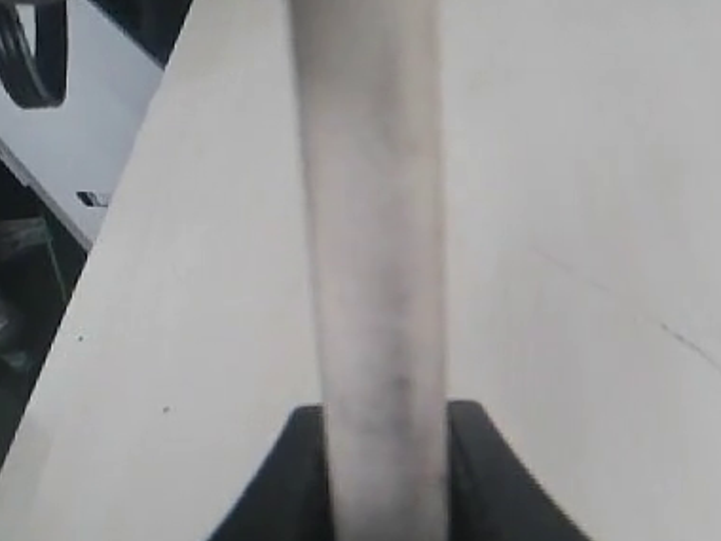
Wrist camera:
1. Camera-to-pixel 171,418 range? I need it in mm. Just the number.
477
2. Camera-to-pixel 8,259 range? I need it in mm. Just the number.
1883
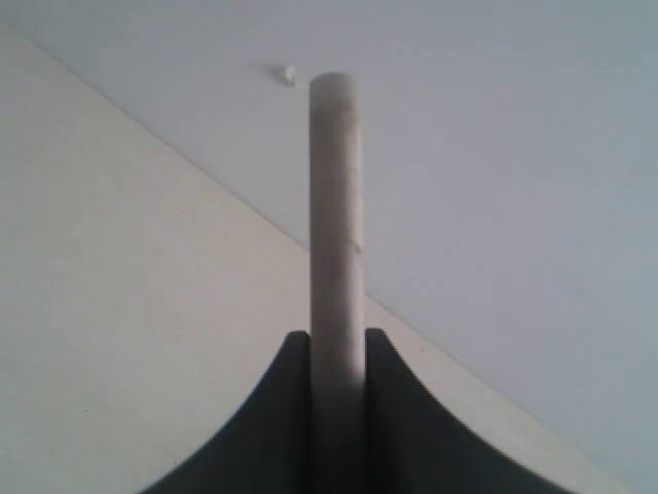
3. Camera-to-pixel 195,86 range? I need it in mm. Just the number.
468
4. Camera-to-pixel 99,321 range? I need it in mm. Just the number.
294
